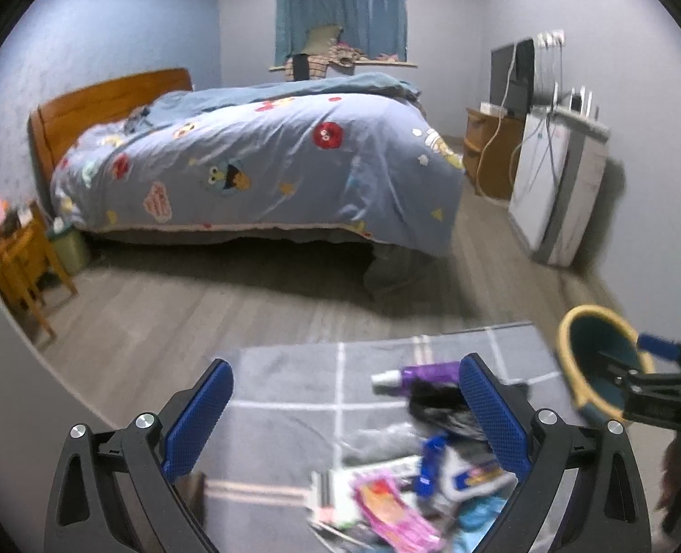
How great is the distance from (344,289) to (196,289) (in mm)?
510

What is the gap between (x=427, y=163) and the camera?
612mm

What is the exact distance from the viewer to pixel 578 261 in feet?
2.970

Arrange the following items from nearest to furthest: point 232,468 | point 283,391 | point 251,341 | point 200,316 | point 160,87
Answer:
1. point 232,468
2. point 283,391
3. point 251,341
4. point 200,316
5. point 160,87

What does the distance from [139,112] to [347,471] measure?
6.599 ft

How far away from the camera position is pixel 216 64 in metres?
2.460

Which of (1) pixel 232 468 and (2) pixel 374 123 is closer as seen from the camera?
(1) pixel 232 468

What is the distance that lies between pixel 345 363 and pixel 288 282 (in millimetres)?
549

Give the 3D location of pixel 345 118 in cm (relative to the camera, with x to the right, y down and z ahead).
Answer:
(1.1, -40.0, 63.2)

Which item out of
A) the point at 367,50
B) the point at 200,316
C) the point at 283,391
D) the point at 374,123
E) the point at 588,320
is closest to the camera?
the point at 283,391

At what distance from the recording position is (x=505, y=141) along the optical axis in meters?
1.228

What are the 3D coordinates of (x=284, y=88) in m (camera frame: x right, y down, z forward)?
(-0.208, -0.687, 0.848)

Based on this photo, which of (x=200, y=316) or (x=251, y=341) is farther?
(x=200, y=316)

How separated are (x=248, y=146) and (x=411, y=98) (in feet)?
2.134

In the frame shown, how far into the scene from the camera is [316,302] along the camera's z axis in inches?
32.63

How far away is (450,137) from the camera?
2706 mm

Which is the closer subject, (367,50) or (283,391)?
(283,391)

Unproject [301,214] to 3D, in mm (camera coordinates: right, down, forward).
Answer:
(-106, -168, 749)

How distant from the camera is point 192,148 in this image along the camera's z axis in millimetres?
733

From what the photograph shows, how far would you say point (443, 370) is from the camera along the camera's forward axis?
0.344 meters

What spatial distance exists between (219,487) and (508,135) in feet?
5.788

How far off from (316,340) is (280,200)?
0.389m

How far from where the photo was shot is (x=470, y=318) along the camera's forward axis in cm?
75.2
